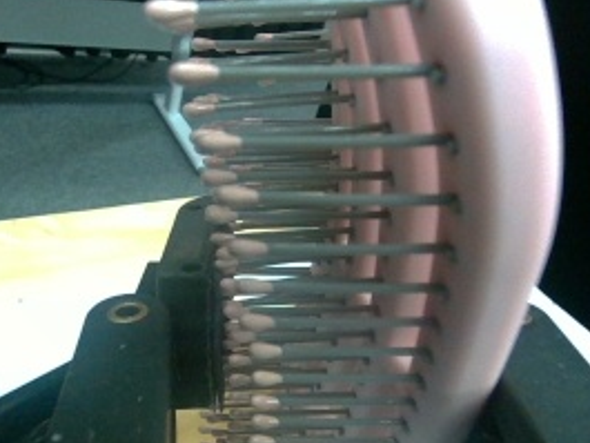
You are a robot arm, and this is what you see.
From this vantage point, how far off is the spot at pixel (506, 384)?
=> Looks like 6.5 centimetres.
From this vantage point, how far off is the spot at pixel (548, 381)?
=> Looks like 6.5 centimetres.
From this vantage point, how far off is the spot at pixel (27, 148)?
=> Looks like 136.1 centimetres.
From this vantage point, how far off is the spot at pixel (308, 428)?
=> Looks like 8.0 centimetres.
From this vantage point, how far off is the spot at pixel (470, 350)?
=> Looks like 6.4 centimetres.
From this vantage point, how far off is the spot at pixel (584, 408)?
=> Looks like 6.0 centimetres.
